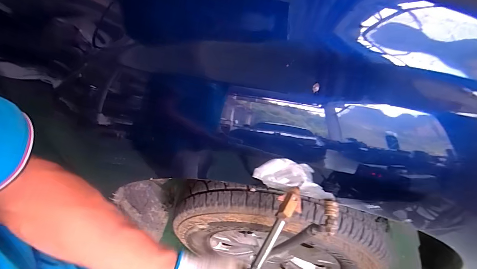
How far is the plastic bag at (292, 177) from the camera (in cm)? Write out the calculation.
Opposite edges: (252, 176), (334, 196)
True size ≈ 13.9 cm
Size in pixels = √((334 - 252)² + (196 - 176)²) = 84 px
Focal length ≈ 260 px
Depth = focal length × true size / size in pixels = 260 × 13.9 / 84 = 43.0 cm
